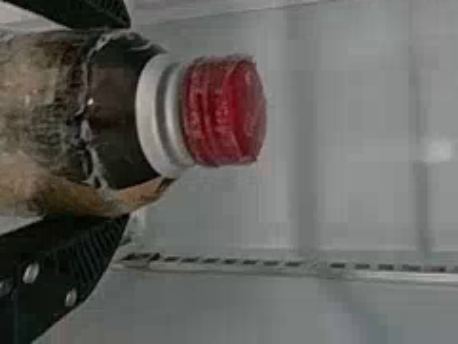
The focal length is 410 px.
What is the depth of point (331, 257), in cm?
28.6
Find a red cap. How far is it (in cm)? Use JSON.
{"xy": [223, 105], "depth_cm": 12.6}
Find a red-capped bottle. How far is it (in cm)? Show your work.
Position in the image: (75, 118)
Endpoints: (95, 33), (95, 213)
Size in the image = 213 − 33 = 180 px
True size ≈ 6.4 cm
Depth = focal length × true size / size in the image = 410 × 6.4 / 180 = 14.6 cm
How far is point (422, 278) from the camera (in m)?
0.23
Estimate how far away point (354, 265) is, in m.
0.25
